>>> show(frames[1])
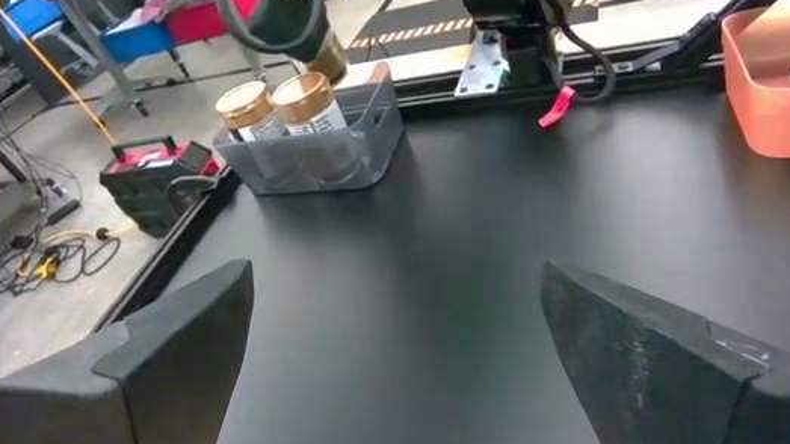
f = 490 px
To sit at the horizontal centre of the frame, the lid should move right.
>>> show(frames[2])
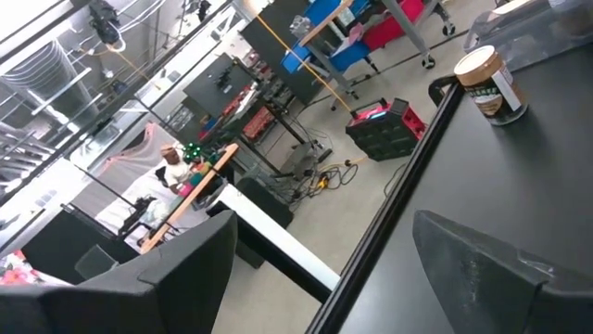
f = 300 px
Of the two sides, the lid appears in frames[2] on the right.
